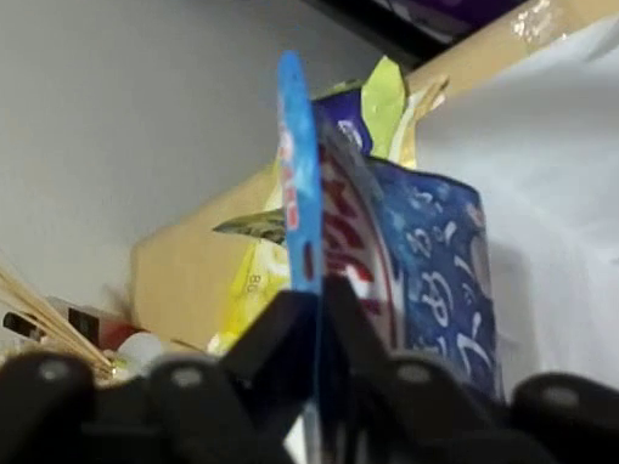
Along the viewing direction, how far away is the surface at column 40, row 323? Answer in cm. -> 66.8 cm
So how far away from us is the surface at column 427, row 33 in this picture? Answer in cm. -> 162.9 cm
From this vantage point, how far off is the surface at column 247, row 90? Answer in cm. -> 126.4 cm
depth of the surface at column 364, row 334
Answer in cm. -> 14.6 cm
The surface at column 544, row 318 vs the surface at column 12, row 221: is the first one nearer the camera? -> yes
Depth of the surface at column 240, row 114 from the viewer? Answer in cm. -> 122.4 cm
